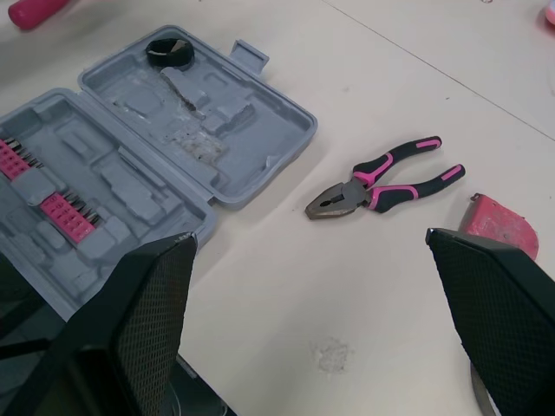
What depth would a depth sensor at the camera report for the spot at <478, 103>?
approximately 14.6 inches

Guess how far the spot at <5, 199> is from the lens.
approximately 10.0 inches

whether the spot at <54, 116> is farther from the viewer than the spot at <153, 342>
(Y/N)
Y

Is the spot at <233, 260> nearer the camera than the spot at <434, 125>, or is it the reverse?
the spot at <233, 260>

